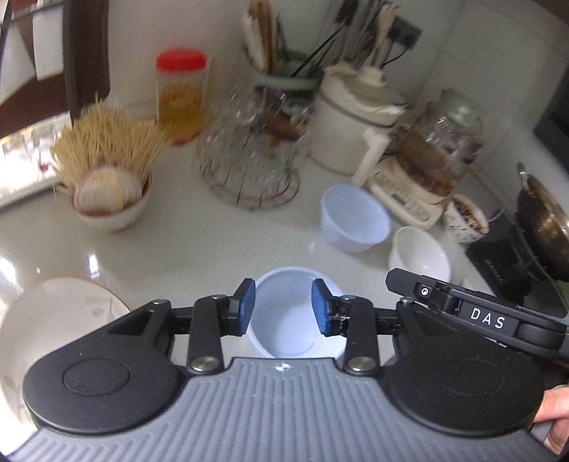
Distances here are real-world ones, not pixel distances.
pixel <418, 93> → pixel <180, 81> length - 0.976 m.
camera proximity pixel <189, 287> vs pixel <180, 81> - Pixel <189, 287>.
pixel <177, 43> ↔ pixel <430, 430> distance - 0.572 m.
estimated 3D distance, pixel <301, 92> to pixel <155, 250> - 0.424 m.
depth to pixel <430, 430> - 0.035 m.
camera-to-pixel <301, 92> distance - 0.518 m.
